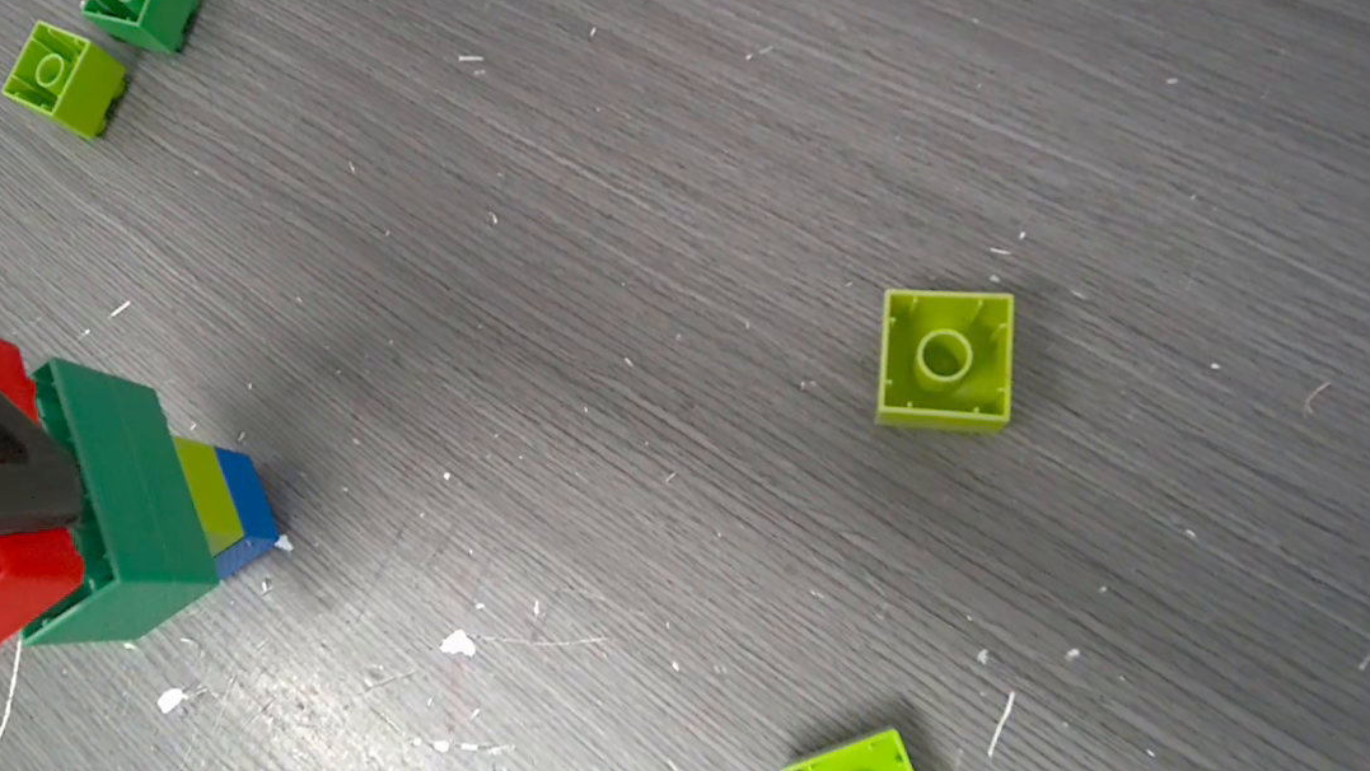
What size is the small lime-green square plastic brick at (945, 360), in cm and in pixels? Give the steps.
Real span ≈ 3.5 cm
Opposite edges: (942, 427), (949, 292)
Apparent span = √((949 − 942)² + (427 − 292)²) = 135 px
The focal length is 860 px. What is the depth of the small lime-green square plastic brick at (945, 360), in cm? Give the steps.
Distance from the camera = focal length × real span / apparent span = 860 × 3.5 / 135 = 22.3 cm
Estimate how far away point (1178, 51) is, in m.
0.25
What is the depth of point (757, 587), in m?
0.25
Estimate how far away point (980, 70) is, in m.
0.26
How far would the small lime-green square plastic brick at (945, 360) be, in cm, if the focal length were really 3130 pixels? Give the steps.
Distance from the camera = focal length × real span / apparent span = 3130 × 3.5 / 135 = 81.1 cm
